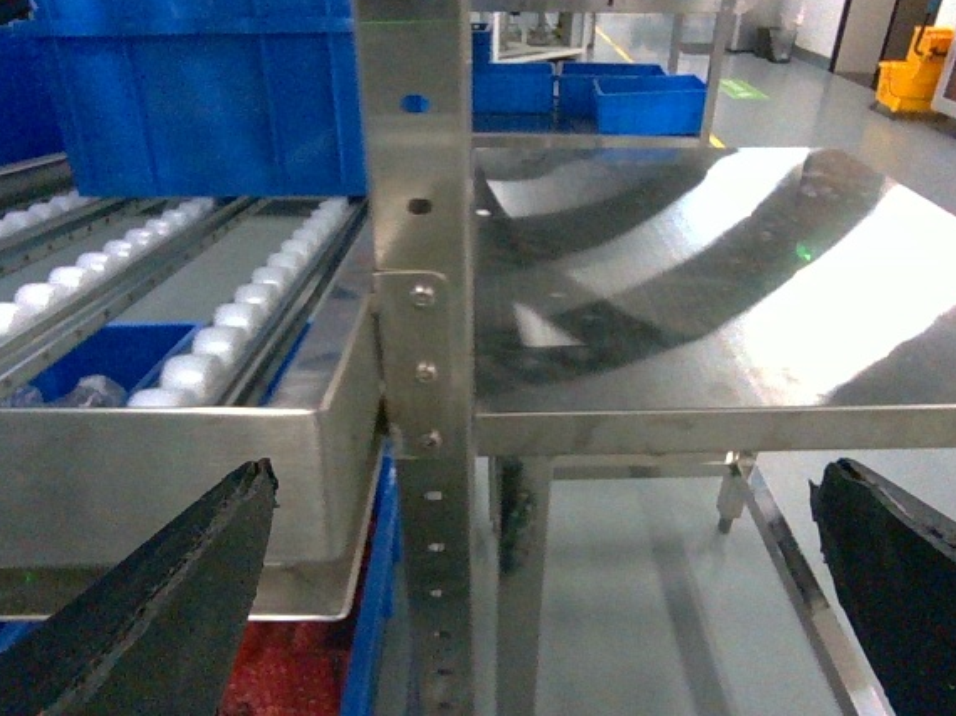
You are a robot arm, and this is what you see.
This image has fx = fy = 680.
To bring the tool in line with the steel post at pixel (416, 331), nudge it left.
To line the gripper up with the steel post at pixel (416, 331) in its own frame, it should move 5 cm left and 11 cm down.
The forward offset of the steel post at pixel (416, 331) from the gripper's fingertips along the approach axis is 24 cm.
